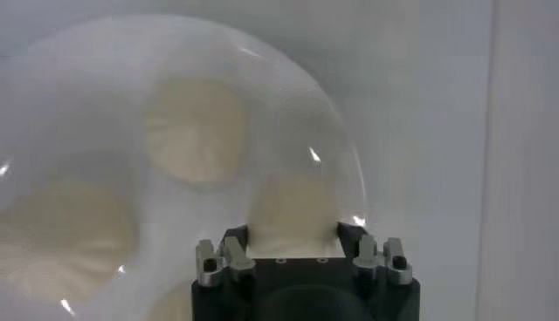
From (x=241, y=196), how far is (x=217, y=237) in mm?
40

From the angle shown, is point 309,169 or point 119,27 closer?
point 119,27

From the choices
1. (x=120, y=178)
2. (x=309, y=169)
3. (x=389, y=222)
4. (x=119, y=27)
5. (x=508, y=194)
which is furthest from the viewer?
(x=508, y=194)

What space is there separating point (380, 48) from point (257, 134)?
0.512ft

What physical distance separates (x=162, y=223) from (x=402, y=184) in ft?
0.77

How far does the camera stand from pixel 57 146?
205 mm

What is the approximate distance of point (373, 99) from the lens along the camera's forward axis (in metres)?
0.29

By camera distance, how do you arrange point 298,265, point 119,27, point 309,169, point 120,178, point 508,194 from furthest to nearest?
1. point 508,194
2. point 309,169
3. point 120,178
4. point 119,27
5. point 298,265

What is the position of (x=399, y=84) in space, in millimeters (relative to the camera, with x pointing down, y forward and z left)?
(-84, 295, -121)

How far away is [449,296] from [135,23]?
1.328 ft

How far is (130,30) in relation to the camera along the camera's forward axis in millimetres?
201

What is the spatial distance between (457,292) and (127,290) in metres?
0.34

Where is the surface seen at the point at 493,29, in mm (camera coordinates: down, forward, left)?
(-158, 328, -243)

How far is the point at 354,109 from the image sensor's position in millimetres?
281

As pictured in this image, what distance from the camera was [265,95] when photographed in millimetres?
242

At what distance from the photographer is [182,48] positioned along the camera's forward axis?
21.8cm

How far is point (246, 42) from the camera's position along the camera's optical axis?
0.744 ft

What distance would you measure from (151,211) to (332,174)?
15.7cm

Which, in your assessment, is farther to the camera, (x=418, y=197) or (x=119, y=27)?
(x=418, y=197)

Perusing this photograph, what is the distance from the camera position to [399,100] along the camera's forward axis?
0.29m

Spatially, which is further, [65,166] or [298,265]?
[65,166]

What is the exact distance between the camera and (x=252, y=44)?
0.23 meters

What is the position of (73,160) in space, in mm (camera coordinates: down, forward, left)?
(-4, 209, 153)
